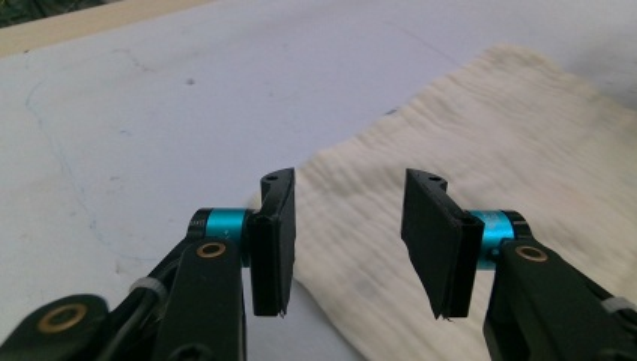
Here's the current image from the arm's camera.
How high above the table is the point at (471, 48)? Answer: 0.0 in
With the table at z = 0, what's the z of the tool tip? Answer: 2.4 in
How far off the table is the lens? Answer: 6.2 in
